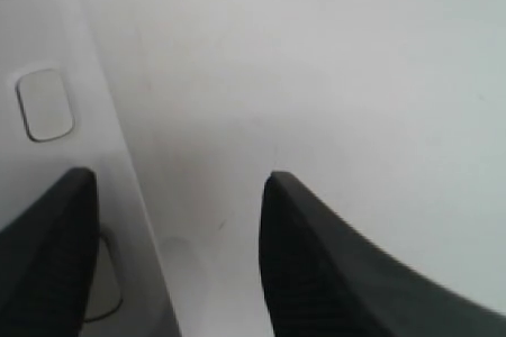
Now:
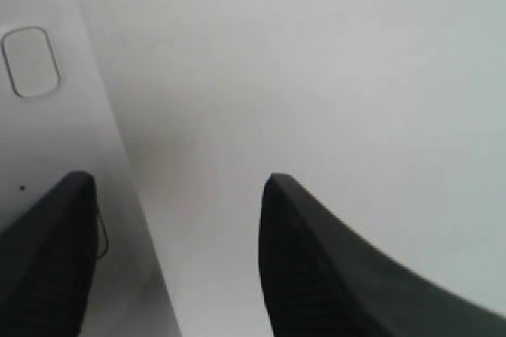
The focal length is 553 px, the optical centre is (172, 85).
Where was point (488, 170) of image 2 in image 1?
out of view
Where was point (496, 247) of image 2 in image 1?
out of view
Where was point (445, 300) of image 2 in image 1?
on the gripper
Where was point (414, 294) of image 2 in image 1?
on the gripper
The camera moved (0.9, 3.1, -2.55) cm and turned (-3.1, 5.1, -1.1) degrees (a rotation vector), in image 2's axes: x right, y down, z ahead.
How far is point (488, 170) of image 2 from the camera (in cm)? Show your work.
In image 1: out of view, so can't triangulate
Depth ≈ 18.6 cm
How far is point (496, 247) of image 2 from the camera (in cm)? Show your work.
In image 1: out of view, so can't triangulate
Depth ≈ 18.0 cm
